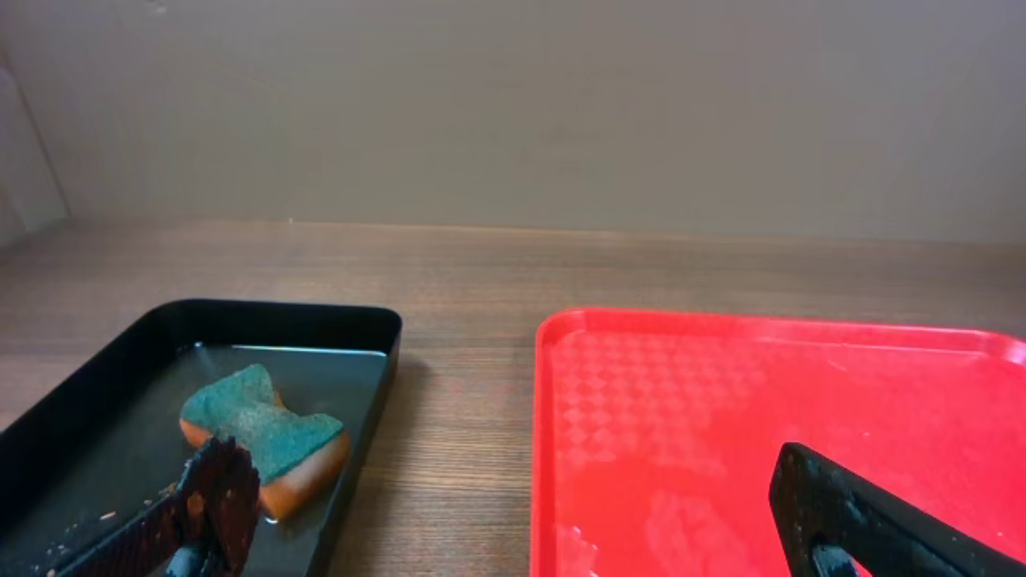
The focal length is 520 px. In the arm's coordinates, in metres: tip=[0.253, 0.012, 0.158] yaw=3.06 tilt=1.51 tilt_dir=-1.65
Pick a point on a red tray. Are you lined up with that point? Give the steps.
Red tray: at (678, 393)
Where the gripper would land if lowered vertically: below the image
Error right in the image: about 0.123 m
Error up in the image: about 0.218 m
Image right, in the arm's axes = (cos(yaw), sin(yaw)) = (cos(3.06), sin(3.06)) = (-0.997, 0.082)
Image up, in the arm's axes = (-sin(yaw), cos(yaw)) = (-0.082, -0.997)
Move = error right * image right + error up * image up = 0.123 * (-0.997, 0.082) + 0.218 * (-0.082, -0.997) = (-0.141, -0.207) m
Target = tip + move = (0.253, 0.012) + (-0.141, -0.207) = (0.112, -0.195) m
Distance to move = sqrt((-0.141)^2 + (-0.207)^2) = 0.250 m
Lined up (within 0.02 m)? 0.250 >= 0.02, so no
